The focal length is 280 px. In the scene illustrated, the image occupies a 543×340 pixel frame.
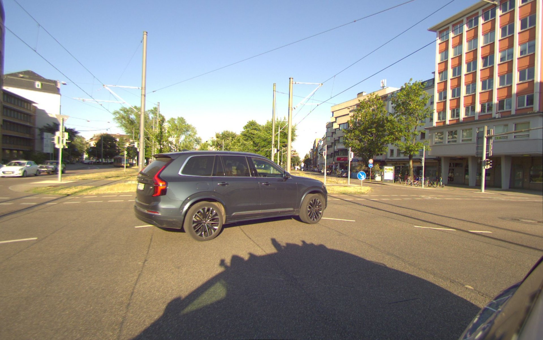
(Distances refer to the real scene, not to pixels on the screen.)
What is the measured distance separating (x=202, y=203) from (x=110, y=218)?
3.52m

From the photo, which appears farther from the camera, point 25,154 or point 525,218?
point 25,154

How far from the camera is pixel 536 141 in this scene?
2962 centimetres

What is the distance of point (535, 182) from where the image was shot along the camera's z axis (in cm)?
3522

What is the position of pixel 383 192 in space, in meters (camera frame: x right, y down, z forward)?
(7.25, 1.55, 17.66)

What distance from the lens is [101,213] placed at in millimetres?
8060

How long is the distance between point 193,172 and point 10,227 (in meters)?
4.60

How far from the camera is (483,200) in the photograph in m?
14.0

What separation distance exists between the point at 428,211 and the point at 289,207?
6.12 m

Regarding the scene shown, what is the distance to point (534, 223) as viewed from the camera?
26.8 feet

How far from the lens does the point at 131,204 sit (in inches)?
218

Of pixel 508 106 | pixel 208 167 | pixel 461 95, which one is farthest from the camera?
pixel 461 95

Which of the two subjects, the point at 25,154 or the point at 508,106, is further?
the point at 25,154

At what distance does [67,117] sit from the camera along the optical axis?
20291 millimetres

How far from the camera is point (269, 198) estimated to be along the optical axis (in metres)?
6.37

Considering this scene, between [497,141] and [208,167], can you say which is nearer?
[208,167]

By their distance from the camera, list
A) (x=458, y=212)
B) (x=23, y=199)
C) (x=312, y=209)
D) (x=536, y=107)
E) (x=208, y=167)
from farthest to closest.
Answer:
1. (x=536, y=107)
2. (x=23, y=199)
3. (x=458, y=212)
4. (x=312, y=209)
5. (x=208, y=167)

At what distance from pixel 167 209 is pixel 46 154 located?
262ft

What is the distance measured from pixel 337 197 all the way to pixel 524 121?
3084 cm

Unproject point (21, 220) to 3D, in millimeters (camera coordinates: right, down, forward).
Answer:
(-6187, 1305, 7049)

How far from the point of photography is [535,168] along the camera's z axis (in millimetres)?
35490

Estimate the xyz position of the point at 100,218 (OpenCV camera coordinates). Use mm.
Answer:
(-4403, 1317, 7379)

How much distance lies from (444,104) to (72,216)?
46.2 m
